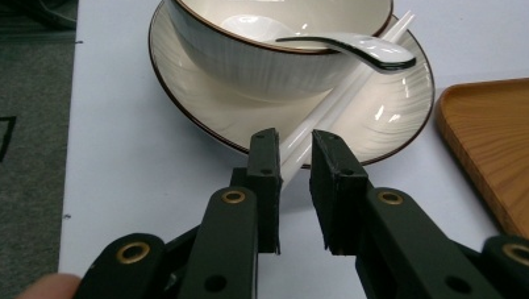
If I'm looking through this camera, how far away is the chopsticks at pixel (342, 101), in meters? I'd say 0.156 meters.
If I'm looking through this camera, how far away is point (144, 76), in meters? I'd say 0.188 meters.
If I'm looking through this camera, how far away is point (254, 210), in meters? I'd say 0.066 meters.
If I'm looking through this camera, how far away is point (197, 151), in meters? I'd say 0.164 meters.
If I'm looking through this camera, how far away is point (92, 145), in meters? I'd say 0.158 meters.
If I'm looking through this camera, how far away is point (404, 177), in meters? I'd say 0.177 meters.
